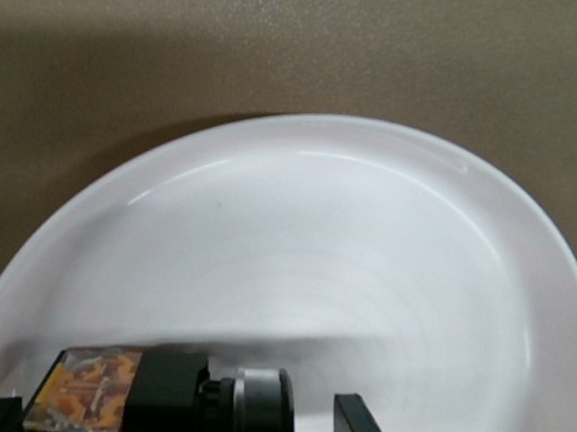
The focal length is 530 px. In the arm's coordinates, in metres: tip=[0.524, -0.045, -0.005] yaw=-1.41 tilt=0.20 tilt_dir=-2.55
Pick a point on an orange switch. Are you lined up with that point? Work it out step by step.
Orange switch: pixel (157, 428)
Where the gripper would land: (178, 405)
Offset right in the picture ≈ -0.006 m
Offset up in the picture ≈ 0.019 m (measured parallel to the ground, though from here the point appears below the landing spot)
Picture right, in the arm's axes = (cos(yaw), sin(yaw)) = (cos(-1.41), sin(-1.41)) = (0.160, -0.987)
Picture up, in the arm's axes = (-sin(yaw), cos(yaw)) = (0.987, 0.160)
Move = offset right × picture right + offset up × picture up = -0.006 × (0.160, -0.987) + 0.019 × (0.987, 0.160) = (0.018, 0.009) m
Goal = tip + move = (0.524, -0.045) + (0.018, 0.009) = (0.542, -0.036) m
Distance to move = √(0.018² + 0.009²) = 0.02012 m
Lined up (within 0.02 m)? 0.02012 ≥ 0.02, so no
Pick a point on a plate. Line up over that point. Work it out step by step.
Plate: pixel (388, 254)
Where the gripper would land: (178, 405)
Offset right in the picture ≈ 0.063 m
Offset up in the picture ≈ 0.049 m
Picture right, in the arm's axes = (cos(yaw), sin(yaw)) = (cos(-1.41), sin(-1.41)) = (0.160, -0.987)
Picture up, in the arm's axes = (-sin(yaw), cos(yaw)) = (0.987, 0.160)
Move = offset right × picture right + offset up × picture up = 0.063 × (0.160, -0.987) + 0.049 × (0.987, 0.160) = (0.058, -0.054) m
Goal = tip + move = (0.524, -0.045) + (0.058, -0.054) = (0.582, -0.099) m
Distance to move = √(0.058² + (-0.054)²) = 0.079 m
Lined up already (within 0.02 m)? 0.079 ≥ 0.02, so no
